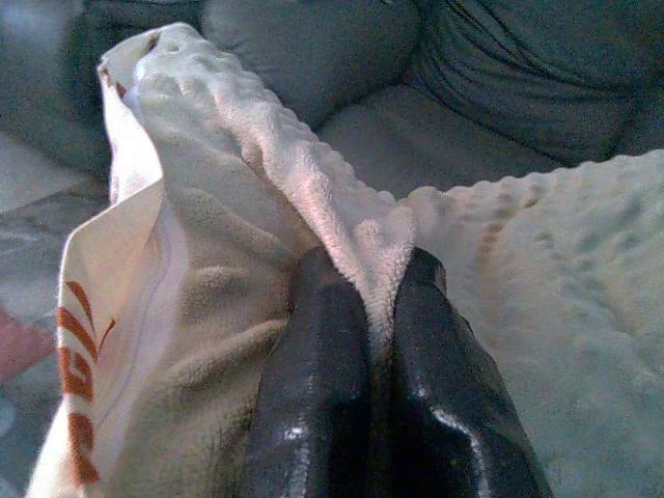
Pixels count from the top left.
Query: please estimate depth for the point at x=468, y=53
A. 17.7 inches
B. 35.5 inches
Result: B
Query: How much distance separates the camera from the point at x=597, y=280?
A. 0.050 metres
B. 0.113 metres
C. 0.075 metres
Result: B
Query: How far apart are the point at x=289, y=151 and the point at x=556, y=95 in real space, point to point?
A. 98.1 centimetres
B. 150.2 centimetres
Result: A
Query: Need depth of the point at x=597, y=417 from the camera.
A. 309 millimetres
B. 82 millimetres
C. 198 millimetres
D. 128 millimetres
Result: B
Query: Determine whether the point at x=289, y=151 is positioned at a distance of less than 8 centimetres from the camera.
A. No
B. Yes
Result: A
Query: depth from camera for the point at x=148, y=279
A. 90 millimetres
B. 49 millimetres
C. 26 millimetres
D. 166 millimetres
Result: A
